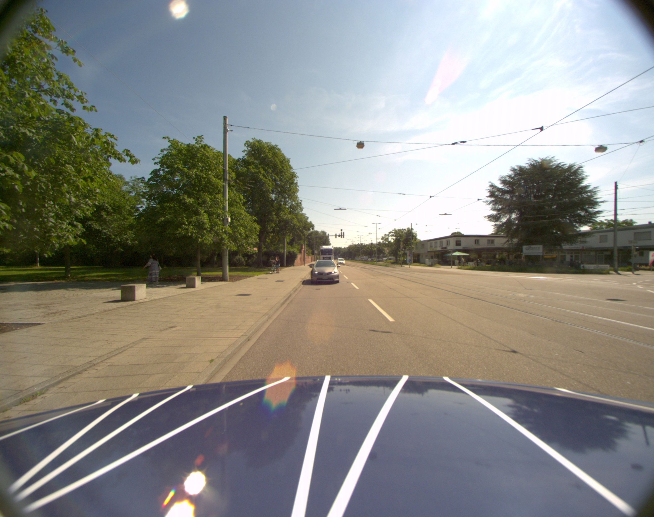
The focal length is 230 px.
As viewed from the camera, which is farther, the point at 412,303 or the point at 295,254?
the point at 295,254

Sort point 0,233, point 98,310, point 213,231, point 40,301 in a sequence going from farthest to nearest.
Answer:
point 213,231
point 40,301
point 98,310
point 0,233

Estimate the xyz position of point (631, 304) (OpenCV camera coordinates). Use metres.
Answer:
(11.39, 1.62, 8.63)

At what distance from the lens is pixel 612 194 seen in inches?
1174

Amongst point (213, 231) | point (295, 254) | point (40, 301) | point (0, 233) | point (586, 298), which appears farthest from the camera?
point (295, 254)

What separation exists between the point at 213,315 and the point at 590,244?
214ft

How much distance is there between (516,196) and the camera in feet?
136

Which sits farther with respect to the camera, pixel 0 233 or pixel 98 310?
pixel 98 310

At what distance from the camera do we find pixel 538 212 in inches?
1467

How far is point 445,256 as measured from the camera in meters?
61.1

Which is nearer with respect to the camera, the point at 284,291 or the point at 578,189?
the point at 284,291

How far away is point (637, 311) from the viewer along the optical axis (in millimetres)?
7422

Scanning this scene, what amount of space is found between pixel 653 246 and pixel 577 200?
1601 centimetres

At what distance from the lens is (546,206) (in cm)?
3596

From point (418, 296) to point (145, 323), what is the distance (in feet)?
30.4

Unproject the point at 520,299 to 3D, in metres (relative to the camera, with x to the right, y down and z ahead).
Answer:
(7.82, 1.55, 9.35)

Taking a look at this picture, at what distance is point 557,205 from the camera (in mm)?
35344

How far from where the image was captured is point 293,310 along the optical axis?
7.52 metres

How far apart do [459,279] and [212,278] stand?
18206mm

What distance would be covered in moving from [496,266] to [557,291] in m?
31.2

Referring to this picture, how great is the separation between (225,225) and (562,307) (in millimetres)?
16016

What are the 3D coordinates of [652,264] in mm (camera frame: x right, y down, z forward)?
(51960, 556, 36815)

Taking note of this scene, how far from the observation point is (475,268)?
3597cm
